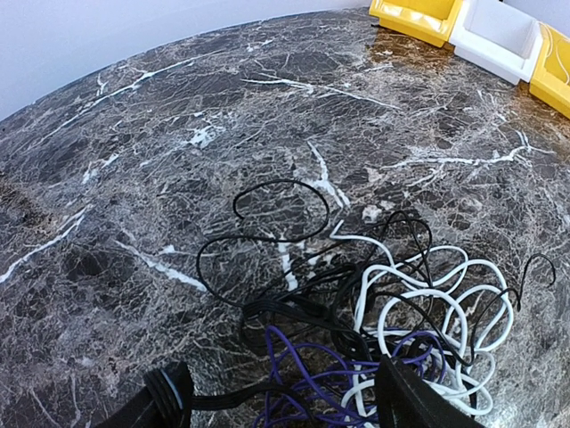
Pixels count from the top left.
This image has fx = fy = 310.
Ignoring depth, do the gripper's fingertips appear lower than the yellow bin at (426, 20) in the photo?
yes
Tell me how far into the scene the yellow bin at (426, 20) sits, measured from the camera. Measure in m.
0.320
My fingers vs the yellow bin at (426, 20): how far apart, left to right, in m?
0.196 right
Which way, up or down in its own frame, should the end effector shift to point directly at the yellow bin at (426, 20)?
up
